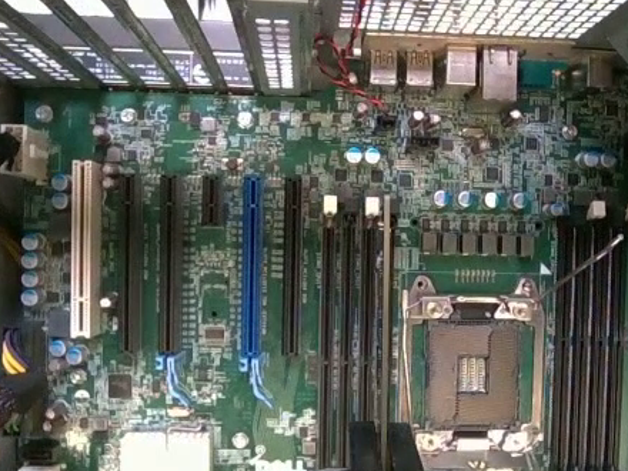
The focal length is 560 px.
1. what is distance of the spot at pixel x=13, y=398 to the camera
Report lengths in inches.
about 8.5 in
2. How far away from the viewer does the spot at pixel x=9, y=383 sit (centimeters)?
about 21.9 cm
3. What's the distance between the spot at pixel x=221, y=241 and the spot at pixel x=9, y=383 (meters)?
about 0.115 m
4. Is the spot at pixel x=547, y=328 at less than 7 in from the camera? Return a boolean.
false
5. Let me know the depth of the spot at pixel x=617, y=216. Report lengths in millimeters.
about 285 mm
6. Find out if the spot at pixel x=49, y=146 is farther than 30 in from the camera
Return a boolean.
false
